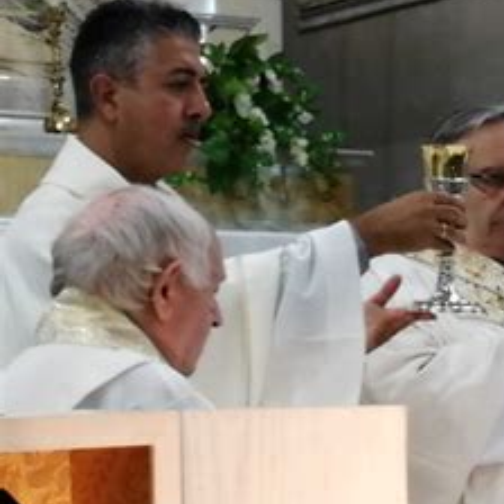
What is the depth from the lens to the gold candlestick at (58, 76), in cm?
537.3
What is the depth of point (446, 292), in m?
3.713
